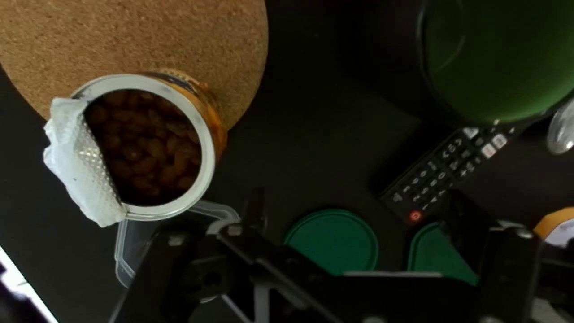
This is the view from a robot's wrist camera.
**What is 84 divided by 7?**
84 divided by 7 is 12.

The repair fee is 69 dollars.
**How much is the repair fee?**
69 dollars

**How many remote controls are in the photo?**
There is one remote control.

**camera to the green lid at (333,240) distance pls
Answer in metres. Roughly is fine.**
~0.30 metres

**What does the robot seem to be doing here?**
Handling items on a dark table

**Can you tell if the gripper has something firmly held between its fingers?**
It doesn't clearly appear to be holding anything.

